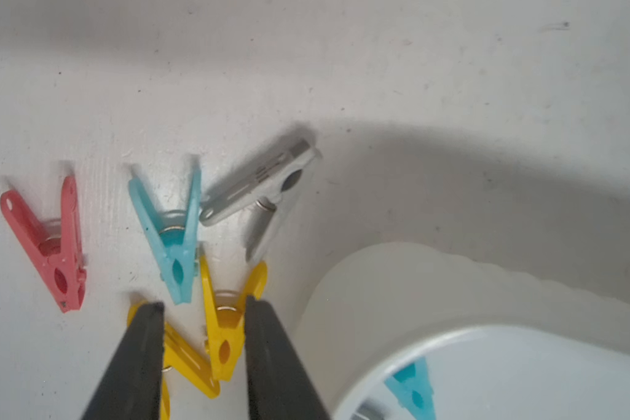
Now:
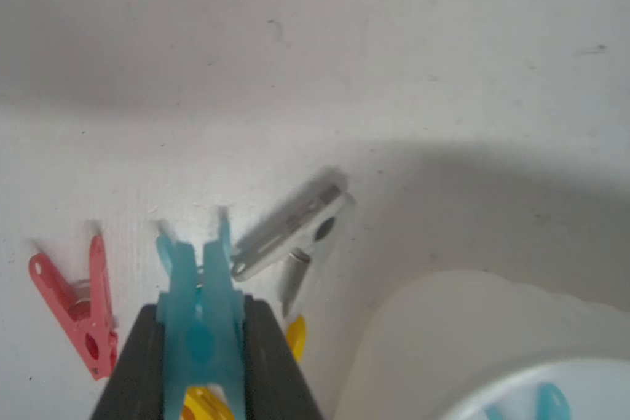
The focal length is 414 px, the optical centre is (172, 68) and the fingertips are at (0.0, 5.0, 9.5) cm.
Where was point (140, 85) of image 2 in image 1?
[119, 29]
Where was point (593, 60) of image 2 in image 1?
[556, 36]
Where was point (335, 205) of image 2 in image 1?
[303, 158]
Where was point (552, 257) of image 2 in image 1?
[497, 220]
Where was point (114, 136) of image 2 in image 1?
[90, 79]
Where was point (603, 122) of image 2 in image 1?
[558, 96]
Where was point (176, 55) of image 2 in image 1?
[157, 2]
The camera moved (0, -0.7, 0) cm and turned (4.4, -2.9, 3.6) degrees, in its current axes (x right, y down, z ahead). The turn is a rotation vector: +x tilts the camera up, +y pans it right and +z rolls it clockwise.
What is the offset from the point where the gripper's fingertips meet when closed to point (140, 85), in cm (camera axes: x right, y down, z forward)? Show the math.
Match in image 1: (119, 29)
Lens distortion: small, but non-square pixels can throw off triangulation
Depth ≈ 17.1 cm
Right of the camera = (x − centre x) × depth / focal length = (140 − 172) × 17.1 / 414 = -1.3 cm
Down from the camera = (y − centre y) × depth / focal length = (85 − 68) × 17.1 / 414 = 0.7 cm
Offset = (right, down, depth) − fingertips = (-1.3, 0.7, 17.1) − (0.0, 5.0, 9.5) = (-1.3, -4.3, 7.6) cm
Is that point where the fingertips would close? no
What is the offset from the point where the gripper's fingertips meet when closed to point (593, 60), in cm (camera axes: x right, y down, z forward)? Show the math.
Match in image 1: (556, 36)
Lens distortion: small, but non-square pixels can throw off triangulation
Depth ≈ 16.7 cm
Right of the camera = (x − centre x) × depth / focal length = (593 − 172) × 16.7 / 414 = 17.0 cm
Down from the camera = (y − centre y) × depth / focal length = (60 − 68) × 16.7 / 414 = -0.3 cm
Offset = (right, down, depth) − fingertips = (17.0, -0.3, 16.7) − (0.0, 5.0, 9.5) = (17.0, -5.3, 7.2) cm
Is that point where the fingertips would close? no
